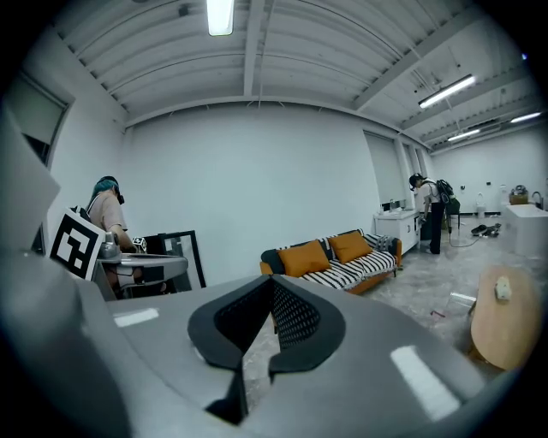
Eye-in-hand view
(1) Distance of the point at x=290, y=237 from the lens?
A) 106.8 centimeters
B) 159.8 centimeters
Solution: B)
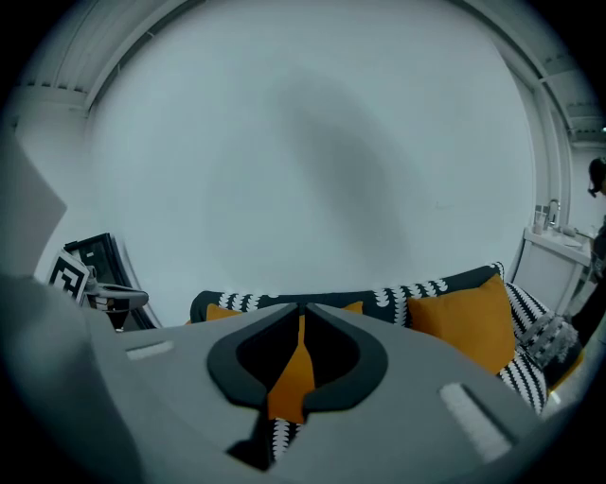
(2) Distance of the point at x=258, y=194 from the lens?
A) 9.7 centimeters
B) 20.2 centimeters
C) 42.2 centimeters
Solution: C)
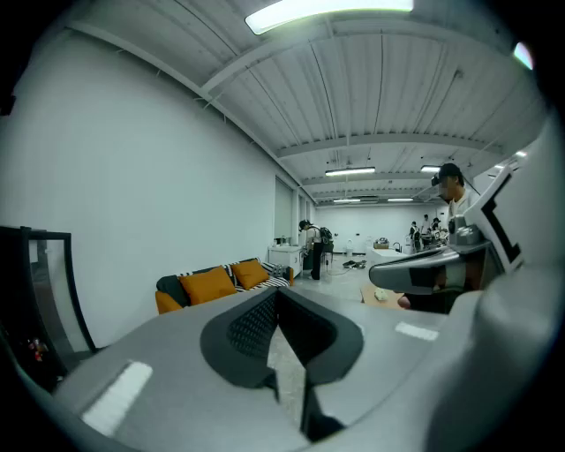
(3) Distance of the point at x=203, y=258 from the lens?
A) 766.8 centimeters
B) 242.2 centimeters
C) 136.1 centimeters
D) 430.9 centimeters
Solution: C)
